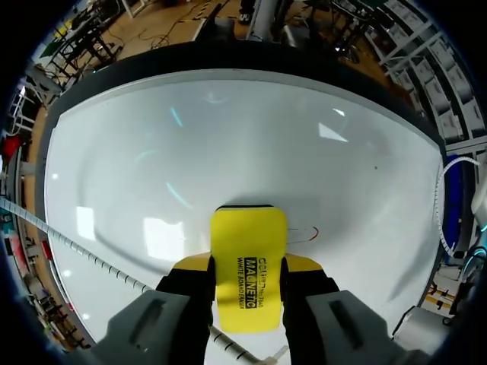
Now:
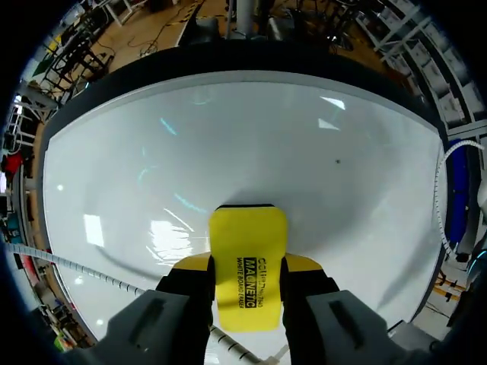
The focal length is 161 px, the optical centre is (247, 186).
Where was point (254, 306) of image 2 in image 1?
moved
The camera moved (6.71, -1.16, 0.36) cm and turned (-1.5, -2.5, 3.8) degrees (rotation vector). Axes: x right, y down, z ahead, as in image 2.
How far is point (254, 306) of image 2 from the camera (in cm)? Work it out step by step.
Match in image 1: it moved, so can't triangulate
Depth by eye ≈ 8.9 cm
